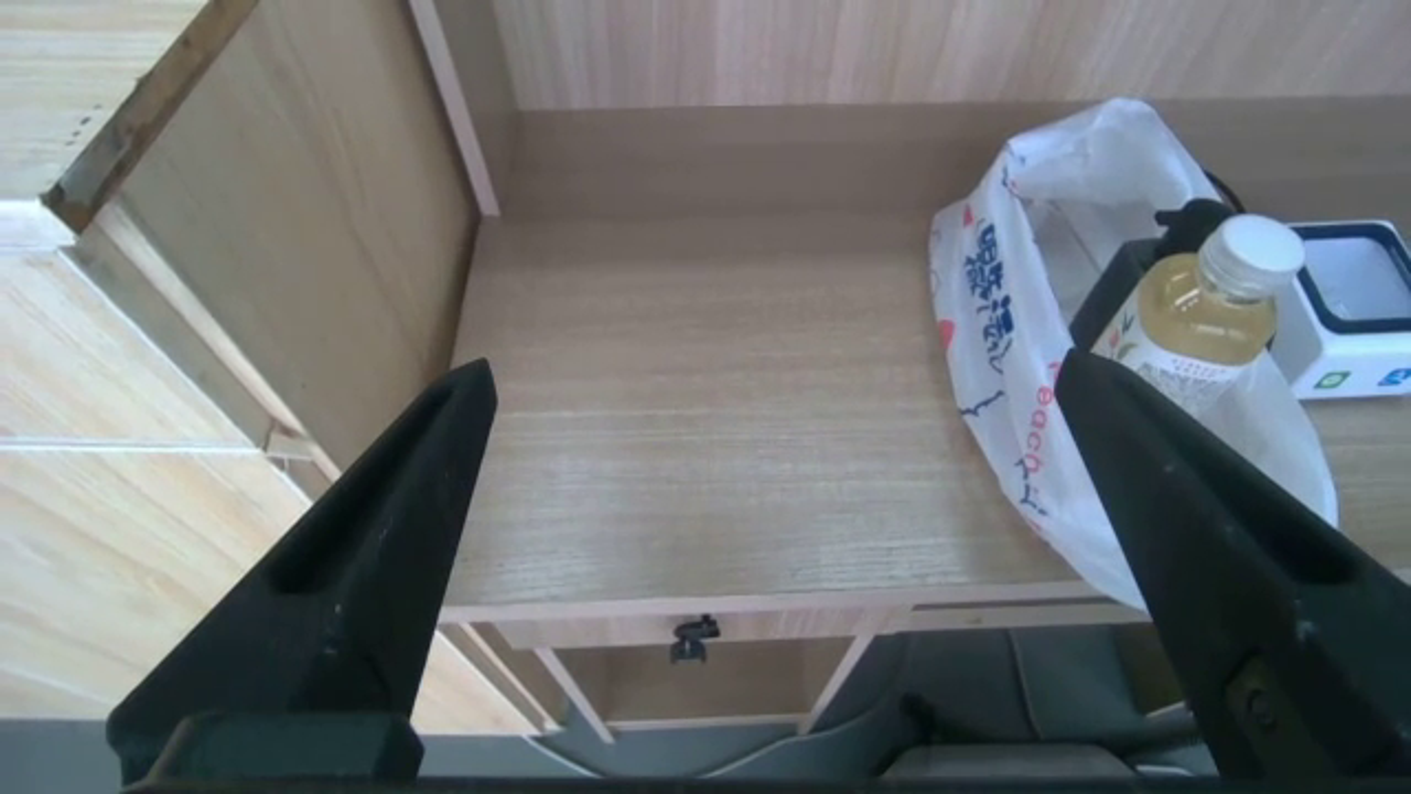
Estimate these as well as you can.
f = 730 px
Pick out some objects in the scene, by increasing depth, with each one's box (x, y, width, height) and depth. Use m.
- clear bottle: [1094, 214, 211, 201], 0.366 m
- black plastic object: [1069, 198, 166, 153], 0.422 m
- white plastic bag: [930, 99, 406, 510], 0.455 m
- white electronic device: [1270, 221, 141, 178], 0.472 m
- black clip: [670, 615, 51, 49], 0.475 m
- wooden cabinet: [0, 0, 1411, 741], 0.584 m

